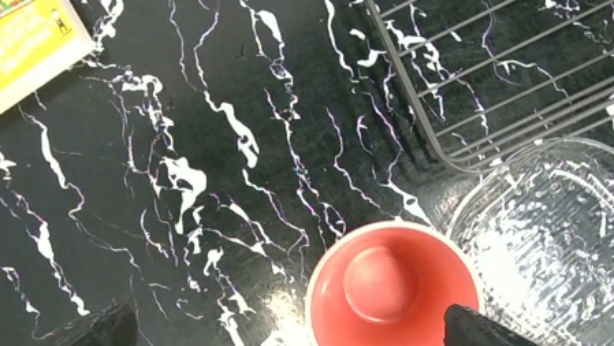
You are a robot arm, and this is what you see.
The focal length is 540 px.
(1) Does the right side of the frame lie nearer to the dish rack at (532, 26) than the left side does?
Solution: Yes.
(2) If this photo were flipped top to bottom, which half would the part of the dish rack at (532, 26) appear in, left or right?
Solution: Right.
